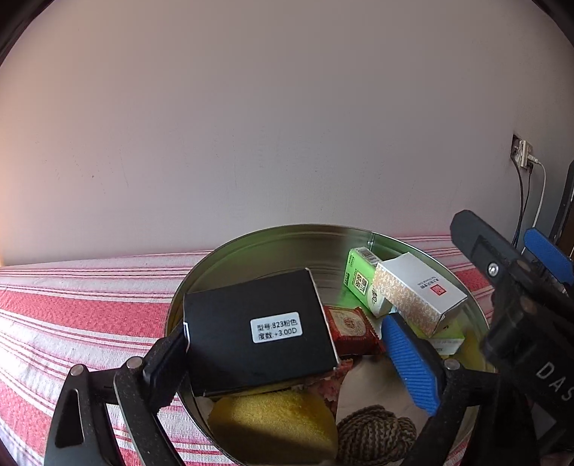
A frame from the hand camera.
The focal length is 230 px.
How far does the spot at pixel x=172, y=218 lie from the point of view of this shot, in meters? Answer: 0.319
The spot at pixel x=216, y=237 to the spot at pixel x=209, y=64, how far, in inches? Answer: 10.1
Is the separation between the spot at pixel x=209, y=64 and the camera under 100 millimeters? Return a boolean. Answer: false
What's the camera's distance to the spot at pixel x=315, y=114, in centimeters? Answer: 29.1
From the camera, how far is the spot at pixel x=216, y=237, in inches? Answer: 13.7
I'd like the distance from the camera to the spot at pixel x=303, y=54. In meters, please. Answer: 0.246
